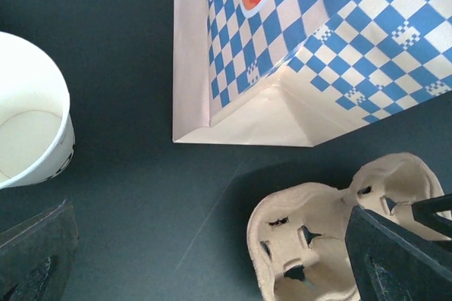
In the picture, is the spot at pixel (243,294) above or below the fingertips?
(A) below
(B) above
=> A
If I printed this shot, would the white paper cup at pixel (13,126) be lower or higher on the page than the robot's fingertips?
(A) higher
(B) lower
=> A
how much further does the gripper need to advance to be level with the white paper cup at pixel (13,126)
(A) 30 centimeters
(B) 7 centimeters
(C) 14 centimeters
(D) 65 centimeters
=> C
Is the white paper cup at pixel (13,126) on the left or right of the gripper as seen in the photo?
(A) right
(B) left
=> B
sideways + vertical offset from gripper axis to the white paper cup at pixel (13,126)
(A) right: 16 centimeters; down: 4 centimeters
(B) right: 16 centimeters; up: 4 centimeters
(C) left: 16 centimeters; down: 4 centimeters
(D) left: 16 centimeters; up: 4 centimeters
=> C
